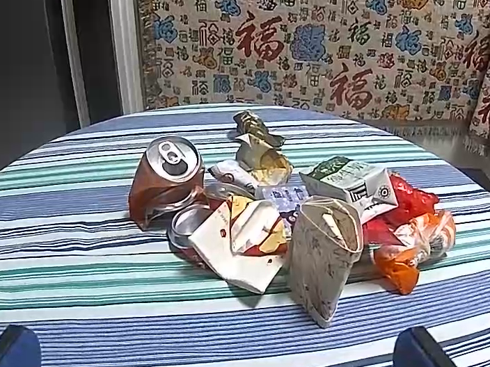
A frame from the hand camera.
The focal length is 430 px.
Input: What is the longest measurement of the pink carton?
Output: not in the image
Input: Point to the beige paper carton, then give the depth in centimeters.
Output: (x=323, y=260), 29.3 centimetres
Input: Where in the image do you see a crushed red can, and how far from the camera (in centimeters)?
Output: (x=166, y=180), 38.1 centimetres
Input: Find a white carton. Give the pixel, then the depth in centimeters.
Output: (x=351, y=183), 33.8 centimetres
Input: Check whether the camera can see a patterned cloth.
Output: yes
